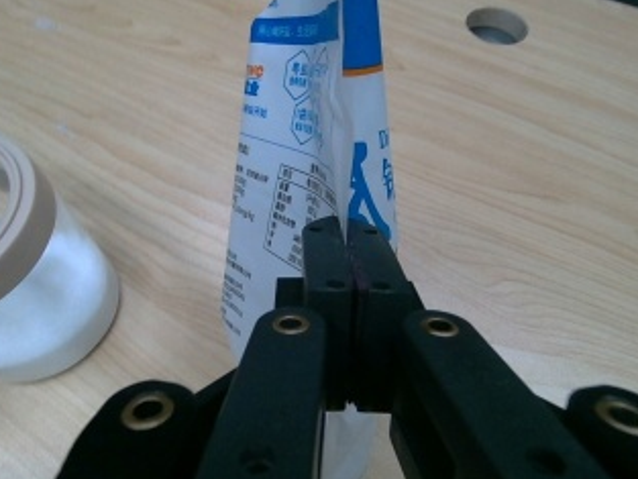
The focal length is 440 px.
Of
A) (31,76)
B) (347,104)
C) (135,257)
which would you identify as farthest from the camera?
(31,76)

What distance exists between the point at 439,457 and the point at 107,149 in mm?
285

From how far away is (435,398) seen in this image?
2.44 inches

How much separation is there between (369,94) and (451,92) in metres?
0.233

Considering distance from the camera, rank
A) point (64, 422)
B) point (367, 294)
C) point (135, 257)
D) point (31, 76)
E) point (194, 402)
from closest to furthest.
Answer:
point (194, 402) < point (367, 294) < point (64, 422) < point (135, 257) < point (31, 76)

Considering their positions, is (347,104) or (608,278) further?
(608,278)

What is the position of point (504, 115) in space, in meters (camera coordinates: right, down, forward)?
(0.128, -0.086, 0.311)

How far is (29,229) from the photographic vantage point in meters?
0.150

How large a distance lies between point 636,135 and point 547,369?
18.8cm

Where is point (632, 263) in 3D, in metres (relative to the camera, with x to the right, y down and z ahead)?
(0.177, 0.014, 0.254)

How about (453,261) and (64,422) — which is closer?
(64,422)

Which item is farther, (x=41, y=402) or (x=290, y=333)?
(x=41, y=402)

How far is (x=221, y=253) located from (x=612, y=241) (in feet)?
0.741

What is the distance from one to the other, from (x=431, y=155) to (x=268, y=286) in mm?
180

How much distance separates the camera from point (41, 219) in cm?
15.6

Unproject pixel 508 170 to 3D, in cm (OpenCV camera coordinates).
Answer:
(12.0, -4.4, 28.6)

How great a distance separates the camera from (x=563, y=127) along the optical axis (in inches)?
12.08

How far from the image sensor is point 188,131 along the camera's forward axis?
0.294m

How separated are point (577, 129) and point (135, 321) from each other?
306 millimetres

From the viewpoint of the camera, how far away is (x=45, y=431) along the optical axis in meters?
0.198

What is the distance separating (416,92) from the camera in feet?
1.048

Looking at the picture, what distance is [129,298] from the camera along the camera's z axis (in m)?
0.233

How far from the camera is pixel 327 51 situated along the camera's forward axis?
0.116 metres
